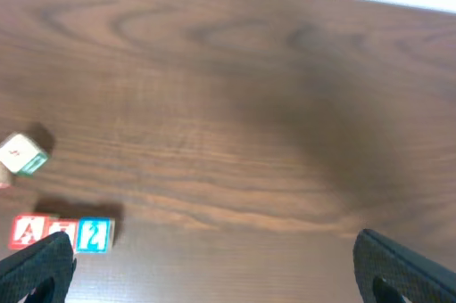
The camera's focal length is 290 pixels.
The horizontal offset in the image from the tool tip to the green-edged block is 7.4 in left.
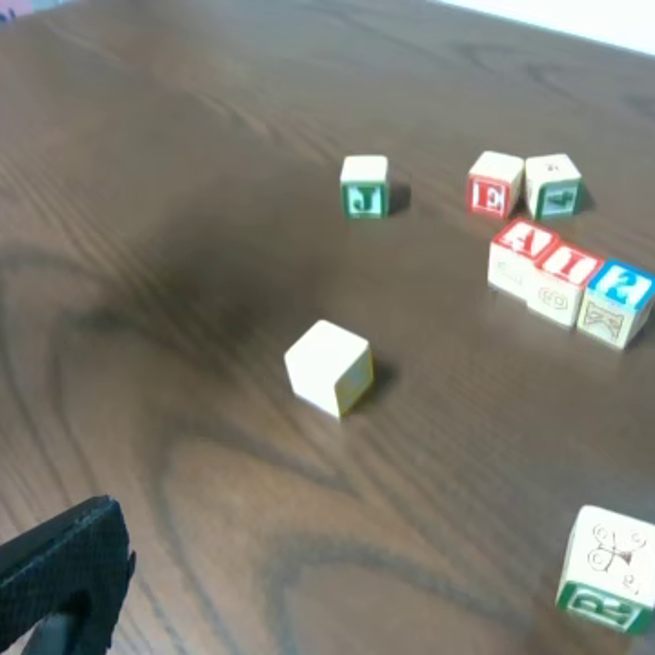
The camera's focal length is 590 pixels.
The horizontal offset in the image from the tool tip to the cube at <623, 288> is 4.4 in right.
